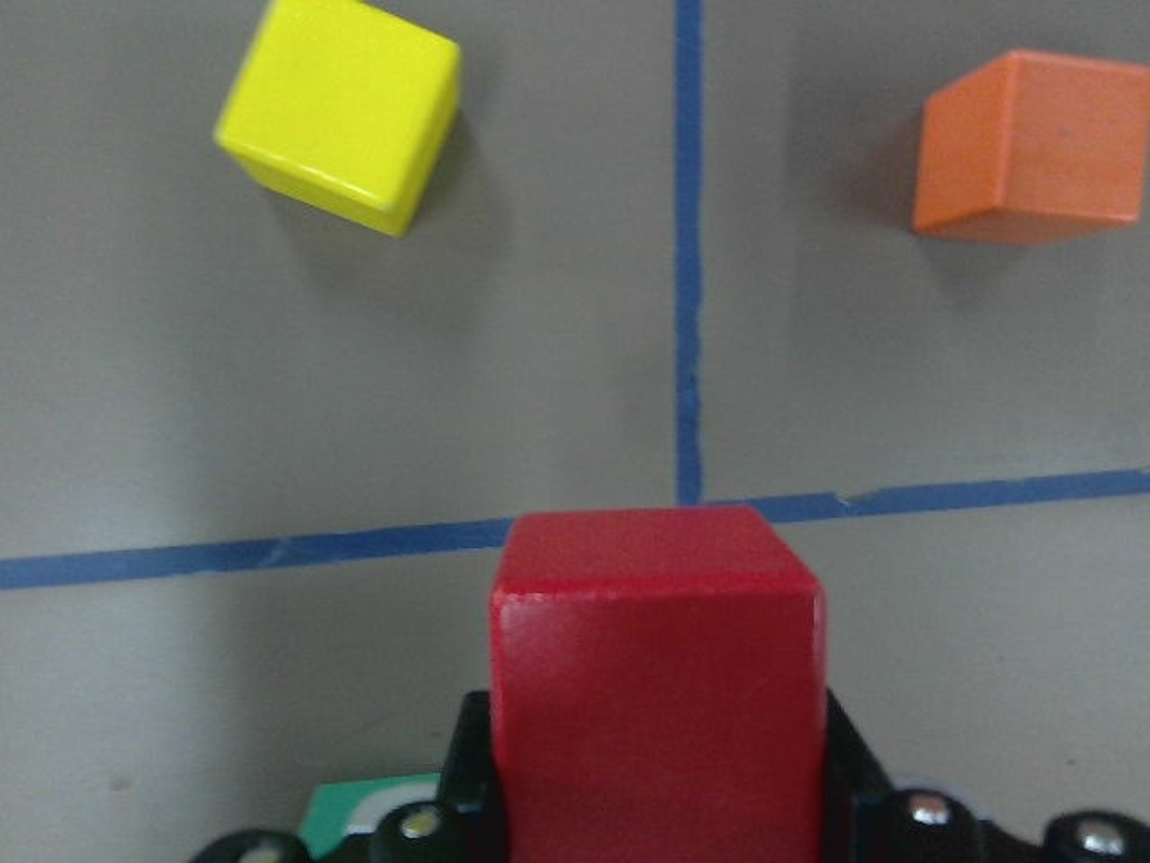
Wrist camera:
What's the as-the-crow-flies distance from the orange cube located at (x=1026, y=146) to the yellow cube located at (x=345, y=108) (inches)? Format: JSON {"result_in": 7.7}
